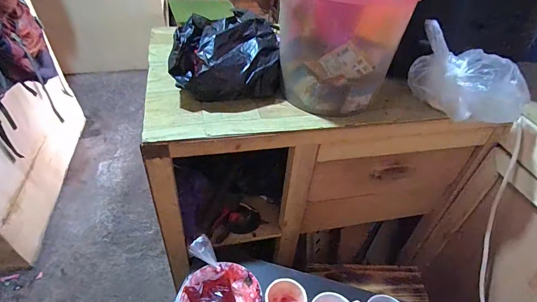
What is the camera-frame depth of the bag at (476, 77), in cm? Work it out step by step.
Edge pixels: (416, 59), (521, 115)
Real span across the view ≈ 22.8 cm
Apparent span = sqrt((521 - 416)^2 + (115 - 59)^2) = 119 px
Focal length ≈ 330 px
Distance = focal length * real span / apparent span = 330 * 22.8 / 119 = 63.2 cm
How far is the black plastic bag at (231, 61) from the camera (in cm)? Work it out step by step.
Edge pixels: (168, 57), (279, 56)
Real span across the view ≈ 22.5 cm
Apparent span = sqrt((279 - 168)^2 + (57 - 56)^2) = 111 px
Distance = focal length * real span / apparent span = 330 * 22.5 / 111 = 66.9 cm
